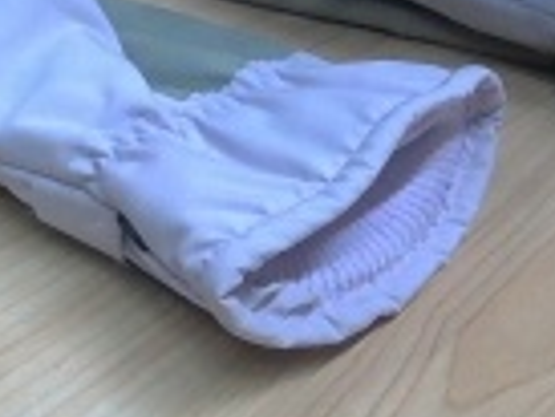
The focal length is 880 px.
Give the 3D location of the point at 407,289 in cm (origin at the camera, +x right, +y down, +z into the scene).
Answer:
(3.0, 1.9, 20.5)

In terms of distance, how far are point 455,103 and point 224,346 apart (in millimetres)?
79

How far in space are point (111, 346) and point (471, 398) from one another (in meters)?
0.076

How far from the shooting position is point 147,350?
0.190 m

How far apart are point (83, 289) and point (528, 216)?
121mm

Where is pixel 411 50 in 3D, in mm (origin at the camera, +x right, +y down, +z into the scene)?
(51, -60, 331)

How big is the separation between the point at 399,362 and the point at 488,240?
55 millimetres

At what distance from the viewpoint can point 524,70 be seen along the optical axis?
0.322 meters

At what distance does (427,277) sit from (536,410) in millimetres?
42

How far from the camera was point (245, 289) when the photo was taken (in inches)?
6.89

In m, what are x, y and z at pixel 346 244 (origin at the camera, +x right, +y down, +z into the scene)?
(0.015, 0.008, 0.197)

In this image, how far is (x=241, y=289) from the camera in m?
0.174

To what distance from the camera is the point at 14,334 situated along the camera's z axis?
7.52 inches

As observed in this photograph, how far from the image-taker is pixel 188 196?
0.180m

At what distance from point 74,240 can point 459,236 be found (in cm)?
9.6

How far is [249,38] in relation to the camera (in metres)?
0.300

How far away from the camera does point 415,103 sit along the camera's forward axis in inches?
7.96

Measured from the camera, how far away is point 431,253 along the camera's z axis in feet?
0.704
